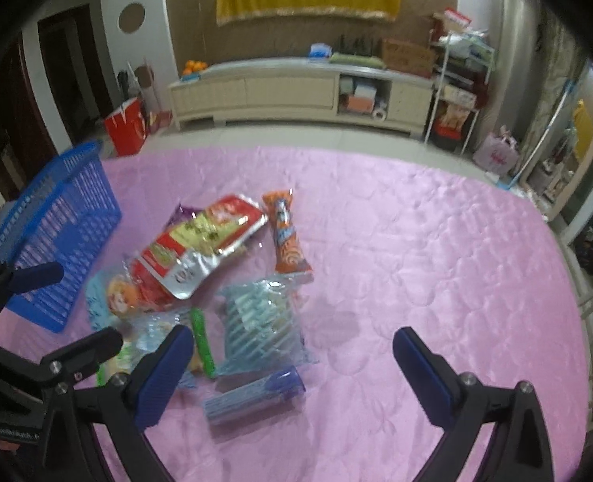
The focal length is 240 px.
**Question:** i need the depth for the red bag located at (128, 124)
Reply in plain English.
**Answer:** The red bag located at (128, 124) lies at roughly 47.1 inches from the camera.

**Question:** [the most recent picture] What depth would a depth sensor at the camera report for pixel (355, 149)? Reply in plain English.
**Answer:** Pixel (355, 149) appears at a camera distance of 48.0 inches.

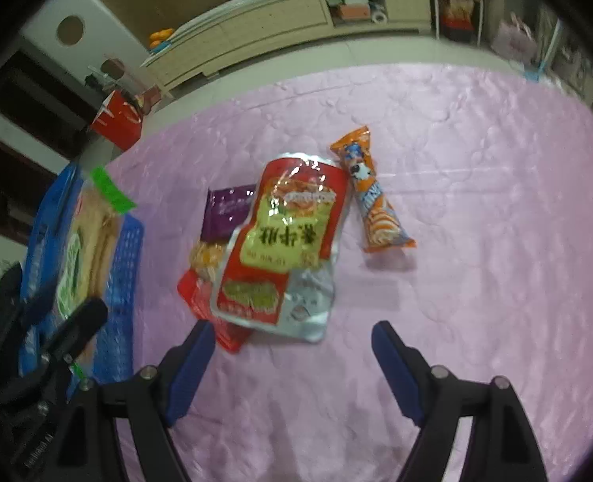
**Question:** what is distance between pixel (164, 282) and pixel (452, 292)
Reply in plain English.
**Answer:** The distance of pixel (164, 282) from pixel (452, 292) is about 10.3 inches.

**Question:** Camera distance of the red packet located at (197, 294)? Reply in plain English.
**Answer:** The z-distance from the camera to the red packet located at (197, 294) is 7.7 inches.

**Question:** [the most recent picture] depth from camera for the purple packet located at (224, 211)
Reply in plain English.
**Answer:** The distance from the camera to the purple packet located at (224, 211) comes out to 8.1 inches.

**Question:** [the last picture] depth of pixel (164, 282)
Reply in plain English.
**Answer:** The distance between the lens and pixel (164, 282) is 8.8 inches.

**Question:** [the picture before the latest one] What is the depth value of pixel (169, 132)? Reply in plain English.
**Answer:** Pixel (169, 132) appears at a camera distance of 59.7 inches.

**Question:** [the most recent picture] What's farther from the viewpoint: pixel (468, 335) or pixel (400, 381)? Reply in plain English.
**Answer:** As for pixel (468, 335) and pixel (400, 381), the farther away is pixel (468, 335).

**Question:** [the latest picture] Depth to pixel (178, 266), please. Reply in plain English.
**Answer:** In camera coordinates, pixel (178, 266) has a depth of 8.8 inches.

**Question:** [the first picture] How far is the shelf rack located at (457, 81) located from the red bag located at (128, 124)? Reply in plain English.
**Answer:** The straight-line distance between the shelf rack located at (457, 81) and the red bag located at (128, 124) is 82.0 inches.

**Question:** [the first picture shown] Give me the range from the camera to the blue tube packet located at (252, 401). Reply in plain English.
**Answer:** The camera depth at the blue tube packet located at (252, 401) is 5.7 inches.

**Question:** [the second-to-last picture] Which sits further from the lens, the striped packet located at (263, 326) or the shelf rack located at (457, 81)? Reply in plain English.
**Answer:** Comparing the shelf rack located at (457, 81) with the striped packet located at (263, 326), the object at greater depth is the shelf rack.

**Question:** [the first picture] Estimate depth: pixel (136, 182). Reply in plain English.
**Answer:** Along the camera's viewing axis, pixel (136, 182) is 14.5 inches out.

